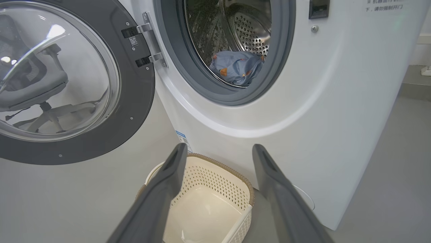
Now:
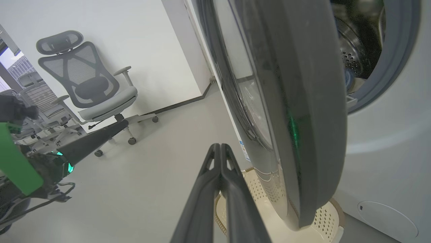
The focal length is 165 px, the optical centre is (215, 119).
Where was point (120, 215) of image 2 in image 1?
[36, 218]
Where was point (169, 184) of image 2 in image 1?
[98, 179]
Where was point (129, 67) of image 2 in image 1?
[58, 49]
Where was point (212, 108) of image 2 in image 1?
hidden
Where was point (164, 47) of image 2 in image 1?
hidden
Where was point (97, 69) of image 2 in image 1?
[15, 46]
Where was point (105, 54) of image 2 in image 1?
[27, 30]
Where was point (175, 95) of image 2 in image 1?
hidden
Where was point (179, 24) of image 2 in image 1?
hidden
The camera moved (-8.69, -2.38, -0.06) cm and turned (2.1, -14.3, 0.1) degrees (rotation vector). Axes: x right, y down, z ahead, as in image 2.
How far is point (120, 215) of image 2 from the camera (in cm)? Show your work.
Same point in image 1: (36, 218)
Lens distortion: too large to triangulate
Depth ≈ 64.8 cm
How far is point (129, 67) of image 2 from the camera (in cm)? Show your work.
Same point in image 1: (58, 49)
Lens distortion: too large to triangulate
Depth ≈ 151.2 cm
